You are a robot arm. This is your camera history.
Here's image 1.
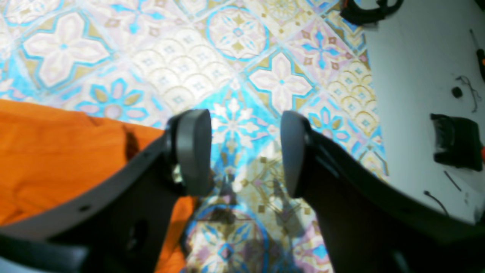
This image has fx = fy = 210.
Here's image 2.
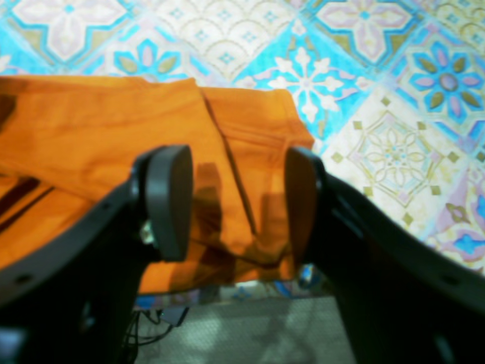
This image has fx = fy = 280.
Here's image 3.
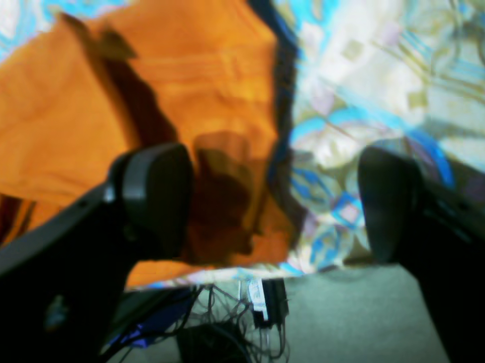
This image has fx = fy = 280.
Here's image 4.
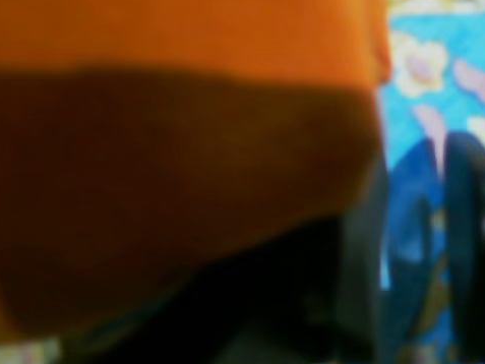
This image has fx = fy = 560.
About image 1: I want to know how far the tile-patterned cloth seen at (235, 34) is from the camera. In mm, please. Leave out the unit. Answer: 282
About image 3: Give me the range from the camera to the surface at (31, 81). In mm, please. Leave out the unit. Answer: 148
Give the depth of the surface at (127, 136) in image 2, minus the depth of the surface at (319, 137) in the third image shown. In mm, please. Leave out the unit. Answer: 37
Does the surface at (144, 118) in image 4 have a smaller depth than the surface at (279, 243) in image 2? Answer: Yes
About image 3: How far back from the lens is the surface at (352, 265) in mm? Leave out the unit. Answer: 126
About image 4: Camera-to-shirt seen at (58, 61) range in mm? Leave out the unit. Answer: 106
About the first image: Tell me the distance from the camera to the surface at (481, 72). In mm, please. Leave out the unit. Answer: 394
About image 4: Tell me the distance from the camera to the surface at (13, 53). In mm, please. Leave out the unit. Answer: 106
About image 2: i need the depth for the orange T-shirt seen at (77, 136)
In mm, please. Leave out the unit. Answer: 159
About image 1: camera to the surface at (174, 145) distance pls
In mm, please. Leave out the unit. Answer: 86
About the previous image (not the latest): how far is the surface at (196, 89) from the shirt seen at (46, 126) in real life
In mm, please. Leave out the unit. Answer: 81
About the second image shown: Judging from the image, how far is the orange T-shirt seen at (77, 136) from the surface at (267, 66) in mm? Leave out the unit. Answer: 151
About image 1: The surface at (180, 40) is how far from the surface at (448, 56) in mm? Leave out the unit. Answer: 485
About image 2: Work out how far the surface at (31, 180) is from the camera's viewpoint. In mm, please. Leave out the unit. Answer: 166
